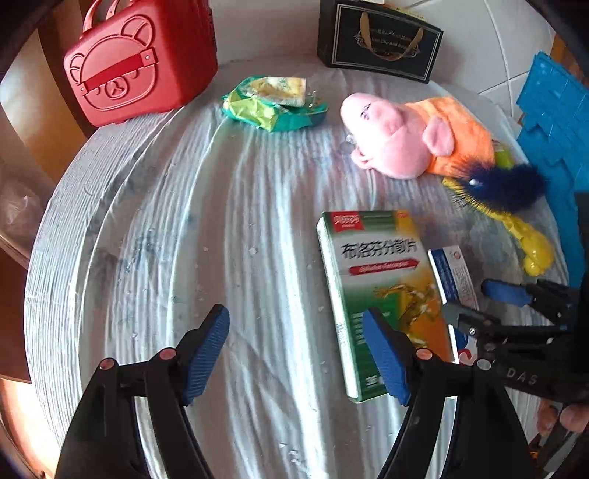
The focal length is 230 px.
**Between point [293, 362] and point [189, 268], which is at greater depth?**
Point [189, 268]

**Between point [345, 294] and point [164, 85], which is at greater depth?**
Point [164, 85]

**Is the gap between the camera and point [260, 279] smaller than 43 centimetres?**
Yes

